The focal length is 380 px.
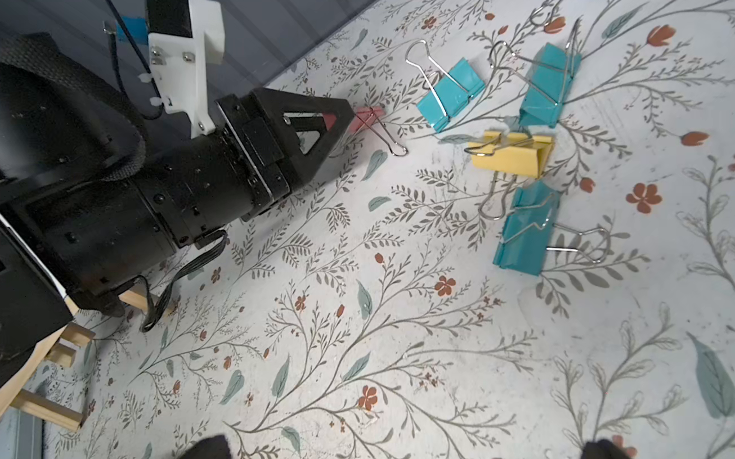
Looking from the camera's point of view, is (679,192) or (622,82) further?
(622,82)

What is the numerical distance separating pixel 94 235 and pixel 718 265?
1.058ft

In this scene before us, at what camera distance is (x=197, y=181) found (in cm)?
24.8

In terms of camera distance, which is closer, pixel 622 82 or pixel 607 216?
pixel 607 216

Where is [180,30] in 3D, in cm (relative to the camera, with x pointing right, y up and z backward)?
(-11.8, 11.8, -26.2)

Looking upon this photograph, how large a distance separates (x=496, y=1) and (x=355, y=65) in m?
0.155

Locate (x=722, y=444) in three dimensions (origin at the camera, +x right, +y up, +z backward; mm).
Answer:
(154, -87, -145)

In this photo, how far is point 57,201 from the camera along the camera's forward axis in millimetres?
218

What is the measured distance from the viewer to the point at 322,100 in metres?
0.293

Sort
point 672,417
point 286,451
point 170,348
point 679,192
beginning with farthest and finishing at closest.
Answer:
point 170,348 → point 286,451 → point 679,192 → point 672,417

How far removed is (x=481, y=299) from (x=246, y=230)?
0.282m

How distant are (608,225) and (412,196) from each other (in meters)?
0.144

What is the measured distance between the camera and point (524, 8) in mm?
303

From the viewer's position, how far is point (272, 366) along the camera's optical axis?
329mm

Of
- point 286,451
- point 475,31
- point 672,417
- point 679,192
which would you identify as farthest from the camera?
point 475,31

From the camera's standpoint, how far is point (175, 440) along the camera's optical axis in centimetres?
37.1

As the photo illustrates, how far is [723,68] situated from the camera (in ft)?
0.647

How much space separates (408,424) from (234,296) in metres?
0.234

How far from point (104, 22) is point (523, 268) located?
0.535m

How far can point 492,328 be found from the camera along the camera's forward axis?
0.740 ft

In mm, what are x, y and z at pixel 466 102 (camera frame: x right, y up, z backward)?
(81, 95, -299)

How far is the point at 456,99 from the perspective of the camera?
29.9cm

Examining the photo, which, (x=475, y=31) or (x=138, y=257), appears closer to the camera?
(x=138, y=257)
